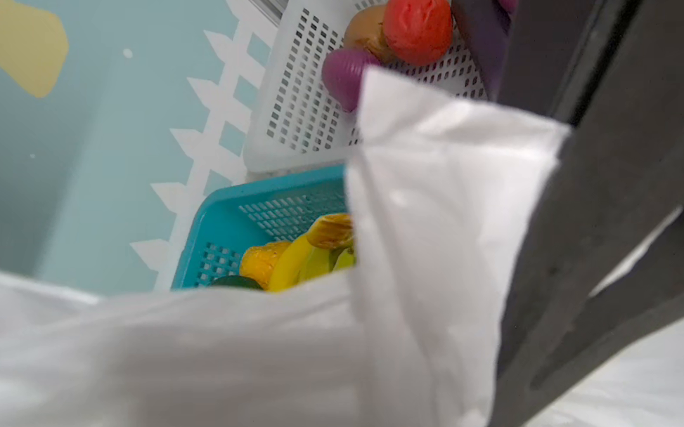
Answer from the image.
- What distance is the spot at column 206, row 210 from the camera at in inches?
- 21.1 in
- Let me check the distance from the spot at column 206, row 210 to the spot at column 177, row 232. [inches]
- 1.5 in
- Distance of the spot at column 61, row 36 from the lens in inches?
- 19.0 in
- Distance of the spot at column 116, row 260 from the lens in inches?
- 19.4 in
